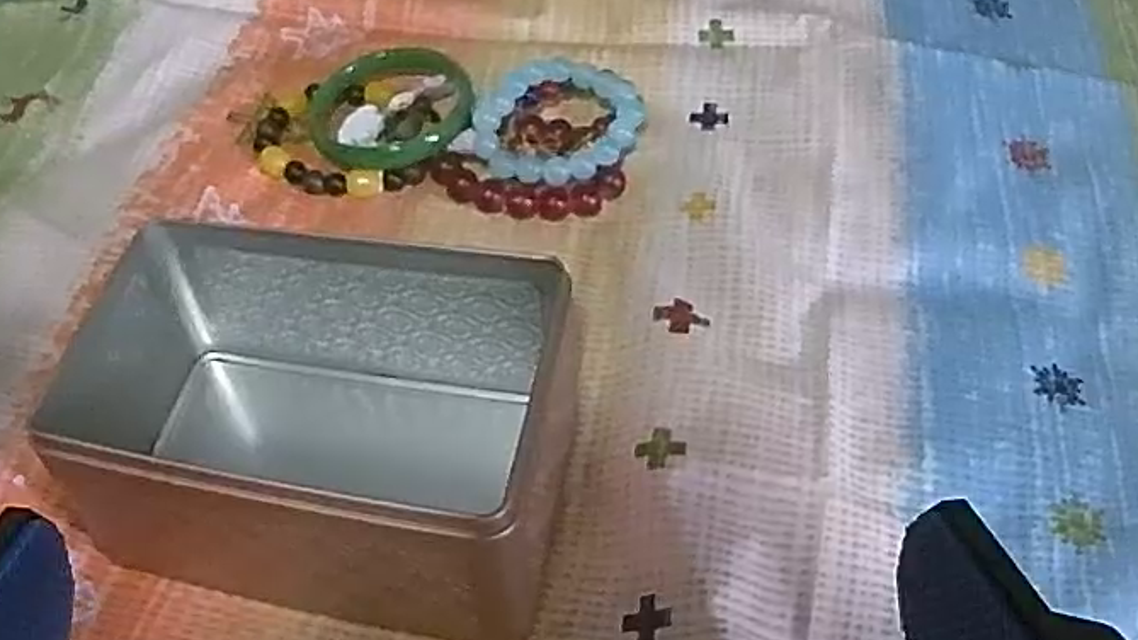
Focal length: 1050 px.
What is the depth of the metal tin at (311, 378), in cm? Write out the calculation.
Physical span: about 11.1 cm
Edge pixels: (273, 602), (335, 239)
Span in the image = sqrt((335 - 273)^2 + (602 - 239)^2) = 368 px
Depth = focal length * physical span / span in the image = 1050 * 11.1 / 368 = 31.7 cm
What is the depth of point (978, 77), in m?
0.433
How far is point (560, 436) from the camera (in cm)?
30.1
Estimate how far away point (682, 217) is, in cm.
40.0
